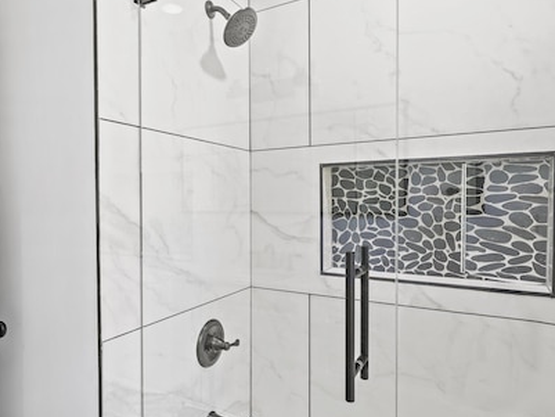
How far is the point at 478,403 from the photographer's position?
110 centimetres

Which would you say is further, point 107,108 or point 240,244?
point 240,244

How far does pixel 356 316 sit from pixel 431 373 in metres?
0.25

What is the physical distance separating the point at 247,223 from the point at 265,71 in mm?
454

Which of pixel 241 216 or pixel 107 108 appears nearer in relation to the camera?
pixel 107 108

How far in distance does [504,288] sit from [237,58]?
3.09 feet

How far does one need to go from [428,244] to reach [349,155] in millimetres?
311

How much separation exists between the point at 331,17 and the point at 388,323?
2.89ft

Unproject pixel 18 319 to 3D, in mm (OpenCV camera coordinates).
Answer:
(-781, 333, 1095)

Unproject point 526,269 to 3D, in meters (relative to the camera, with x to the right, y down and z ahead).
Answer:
(0.59, 0.15, 1.00)

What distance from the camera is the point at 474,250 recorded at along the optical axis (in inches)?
41.0

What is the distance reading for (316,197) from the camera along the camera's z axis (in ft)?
3.72

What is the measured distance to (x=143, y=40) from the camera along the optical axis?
3.38 feet

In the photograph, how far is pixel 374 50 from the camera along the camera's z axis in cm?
110

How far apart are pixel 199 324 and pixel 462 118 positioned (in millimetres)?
918

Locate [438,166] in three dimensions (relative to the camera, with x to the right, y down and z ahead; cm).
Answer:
(41, -11, 106)

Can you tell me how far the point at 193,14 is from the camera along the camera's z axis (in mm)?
1114

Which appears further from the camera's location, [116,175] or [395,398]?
[395,398]

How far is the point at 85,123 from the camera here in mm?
939

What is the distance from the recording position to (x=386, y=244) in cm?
109

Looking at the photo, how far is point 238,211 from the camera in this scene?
1179mm
